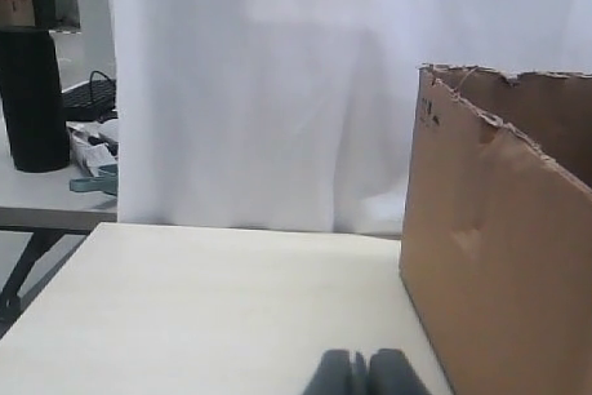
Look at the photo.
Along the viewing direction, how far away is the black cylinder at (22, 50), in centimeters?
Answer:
Approximately 78.2 cm.
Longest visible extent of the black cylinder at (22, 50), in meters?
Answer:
0.179 m or so.
